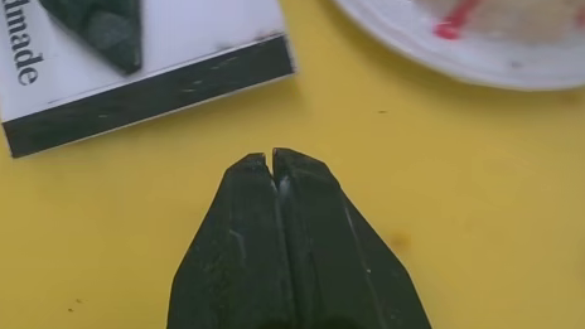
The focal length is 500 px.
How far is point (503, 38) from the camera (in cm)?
14.4
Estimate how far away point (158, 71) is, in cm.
13.5
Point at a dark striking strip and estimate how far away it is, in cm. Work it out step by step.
Location: (259, 63)
Edge pixels: (9, 141), (288, 54)
Size in the image = sqrt((288 - 9)^2 + (141 - 54)^2) = 292 px
Physical size: about 7.9 cm
Distance from the camera = focal length * physical size / size in the image = 500 * 7.9 / 292 = 13.5 cm
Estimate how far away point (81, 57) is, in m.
0.14
